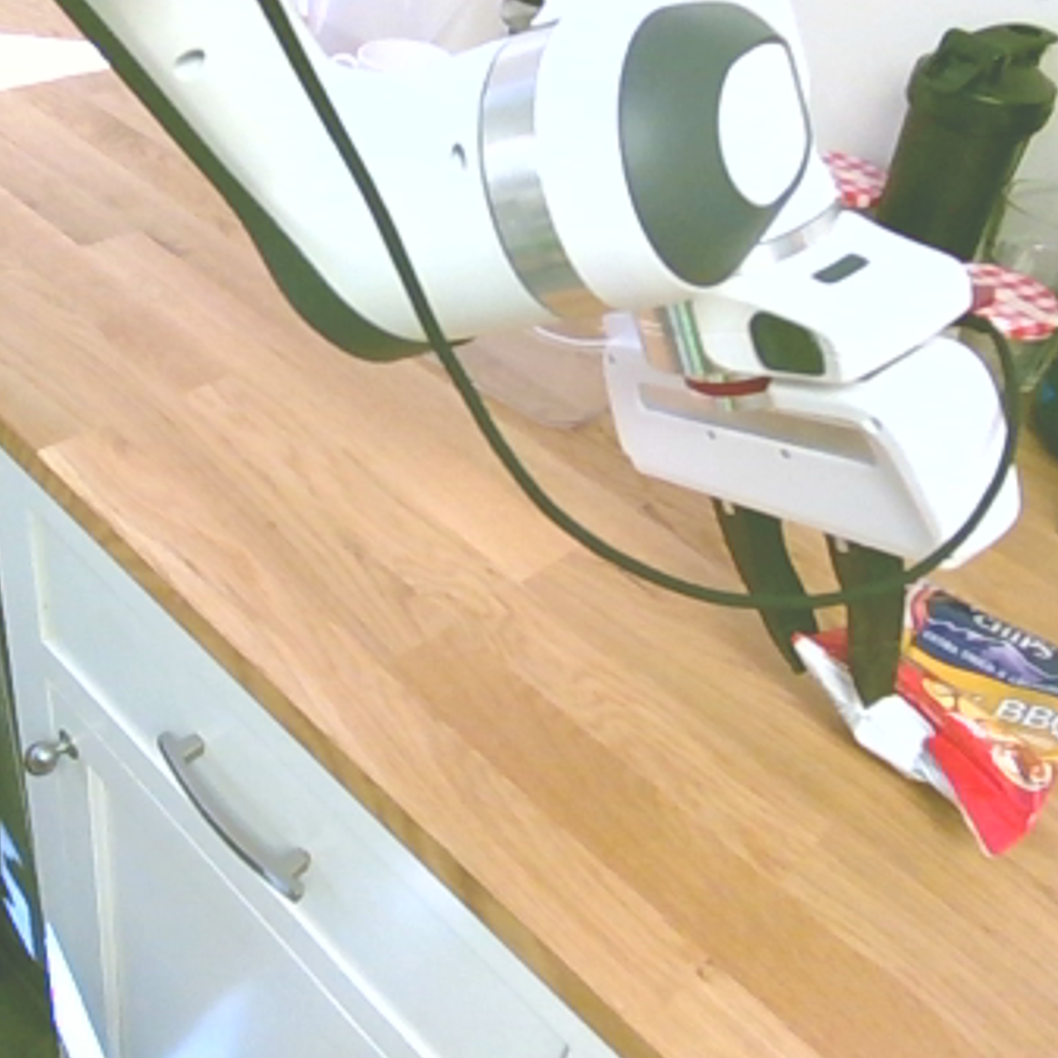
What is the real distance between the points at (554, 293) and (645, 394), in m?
0.19
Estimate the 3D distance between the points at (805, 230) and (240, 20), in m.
0.21
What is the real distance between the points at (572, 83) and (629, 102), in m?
0.02
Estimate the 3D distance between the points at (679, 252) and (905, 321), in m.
0.10
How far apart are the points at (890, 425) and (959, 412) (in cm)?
2.6
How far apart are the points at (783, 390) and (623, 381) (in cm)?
12.5
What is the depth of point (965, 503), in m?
0.42
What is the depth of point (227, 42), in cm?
36.0
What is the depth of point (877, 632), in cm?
49.6
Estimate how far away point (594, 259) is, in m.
0.36
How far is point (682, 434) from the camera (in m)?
0.54
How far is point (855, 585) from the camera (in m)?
0.49
